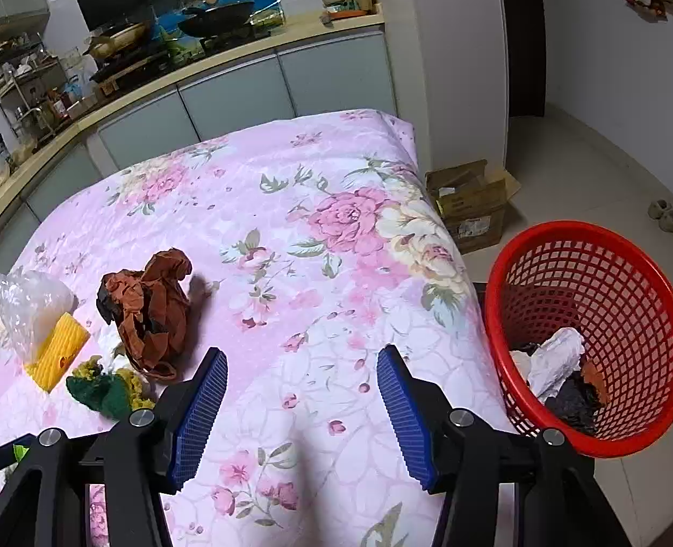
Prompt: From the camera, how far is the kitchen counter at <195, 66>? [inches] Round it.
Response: It's 35 inches away.

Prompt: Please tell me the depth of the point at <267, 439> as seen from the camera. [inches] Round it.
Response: Maybe 6 inches.

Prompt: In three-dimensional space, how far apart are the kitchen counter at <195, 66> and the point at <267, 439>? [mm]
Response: Best guess: 1147 millimetres.

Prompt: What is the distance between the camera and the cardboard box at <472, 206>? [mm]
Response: It's roughly 991 millimetres from the lens.

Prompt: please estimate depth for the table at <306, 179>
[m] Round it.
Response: It's about 0.34 metres away.

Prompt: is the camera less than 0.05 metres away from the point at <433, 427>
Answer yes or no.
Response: no

